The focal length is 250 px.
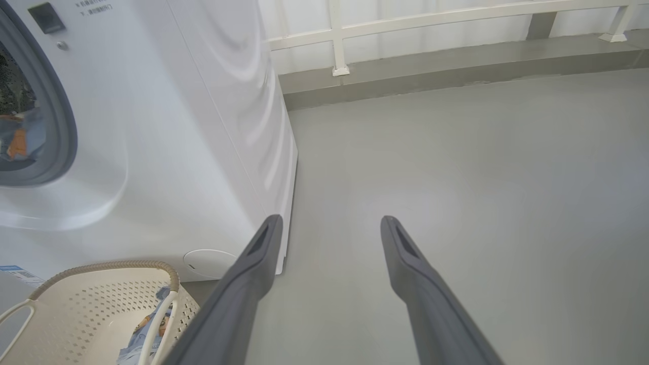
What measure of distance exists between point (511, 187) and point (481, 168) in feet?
0.283

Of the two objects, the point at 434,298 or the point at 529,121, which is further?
the point at 529,121

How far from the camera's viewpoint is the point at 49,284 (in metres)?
0.416

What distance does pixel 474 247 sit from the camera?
49.3cm

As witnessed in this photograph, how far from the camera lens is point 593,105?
75.3cm

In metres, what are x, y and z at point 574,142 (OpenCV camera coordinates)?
(0.686, -0.163, 0.651)

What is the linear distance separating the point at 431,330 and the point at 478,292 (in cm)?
45.7

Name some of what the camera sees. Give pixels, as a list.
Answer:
- grey-blue rubber ring (63, 126)

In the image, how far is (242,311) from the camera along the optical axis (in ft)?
0.217

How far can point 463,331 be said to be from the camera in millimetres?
61

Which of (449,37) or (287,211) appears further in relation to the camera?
(449,37)

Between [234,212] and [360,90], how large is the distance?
83.9 cm

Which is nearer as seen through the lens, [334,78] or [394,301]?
[394,301]

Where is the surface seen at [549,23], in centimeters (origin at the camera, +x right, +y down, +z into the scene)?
(97.8, -77.1, 100.9)

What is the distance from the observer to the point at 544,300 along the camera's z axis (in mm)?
403

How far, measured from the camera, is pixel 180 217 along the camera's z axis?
14.29 inches

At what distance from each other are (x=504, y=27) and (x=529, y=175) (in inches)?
34.62

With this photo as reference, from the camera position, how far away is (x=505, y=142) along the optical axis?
27.39 inches
